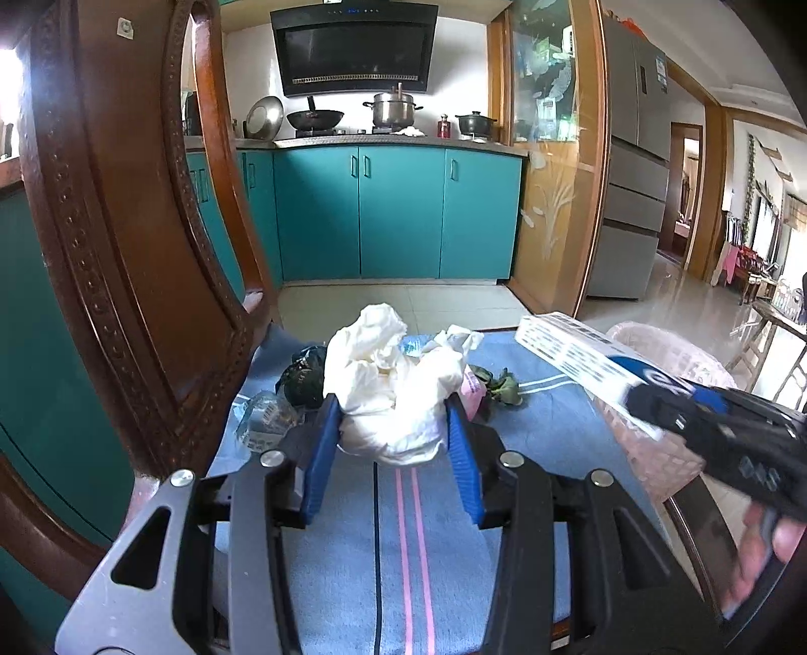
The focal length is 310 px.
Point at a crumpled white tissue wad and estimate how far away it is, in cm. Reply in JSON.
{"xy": [391, 397], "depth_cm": 11.2}
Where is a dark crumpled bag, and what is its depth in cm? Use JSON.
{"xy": [302, 378], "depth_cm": 30.0}
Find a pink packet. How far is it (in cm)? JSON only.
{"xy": [473, 389], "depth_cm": 27.4}
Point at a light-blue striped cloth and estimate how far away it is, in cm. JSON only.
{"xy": [403, 554], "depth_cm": 18.8}
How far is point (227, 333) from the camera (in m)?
0.27
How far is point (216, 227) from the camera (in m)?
0.81
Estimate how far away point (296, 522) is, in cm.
6.3
